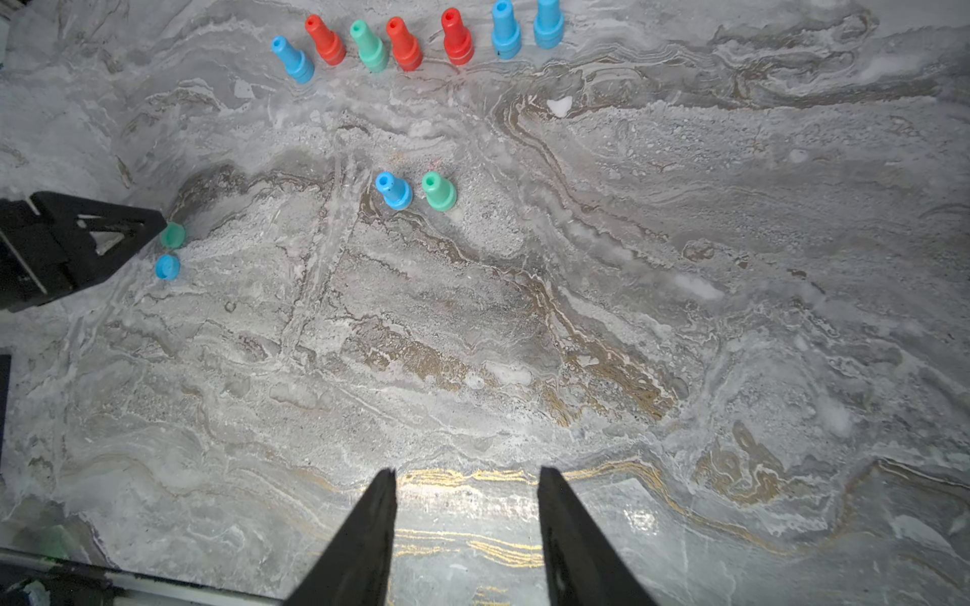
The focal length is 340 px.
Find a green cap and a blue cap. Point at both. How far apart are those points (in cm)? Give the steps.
Green cap: at (439, 190), depth: about 28.3 cm
Blue cap: at (392, 186), depth: about 29.0 cm
Difference across the image: about 4.2 cm
Depth difference = 29.0 - 28.3 = 0.7 cm
Distance = sqrt(difference across the image^2 + depth difference^2) = sqrt(4.2^2 + 0.7^2) = 4.3 cm
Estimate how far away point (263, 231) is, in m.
0.356
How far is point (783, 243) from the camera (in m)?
0.244
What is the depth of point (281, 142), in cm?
36.6
